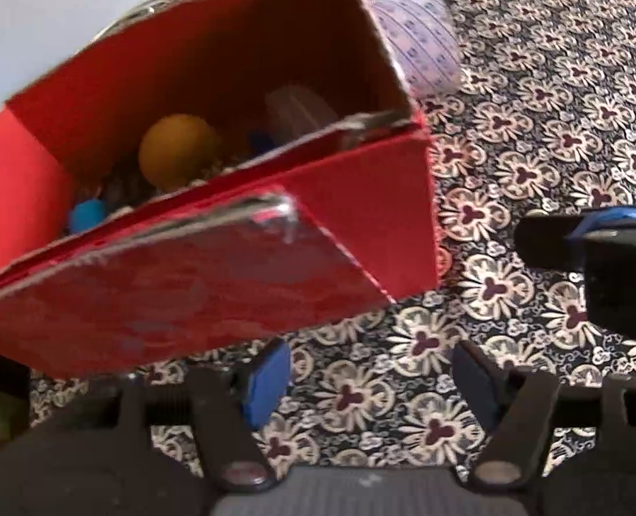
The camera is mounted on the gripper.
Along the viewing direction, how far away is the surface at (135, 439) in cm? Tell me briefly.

Maybe 6.9 centimetres.

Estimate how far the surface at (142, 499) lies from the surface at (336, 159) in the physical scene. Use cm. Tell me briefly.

~11.1 centimetres

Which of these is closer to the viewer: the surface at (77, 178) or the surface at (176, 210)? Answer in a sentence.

The surface at (176, 210) is closer.

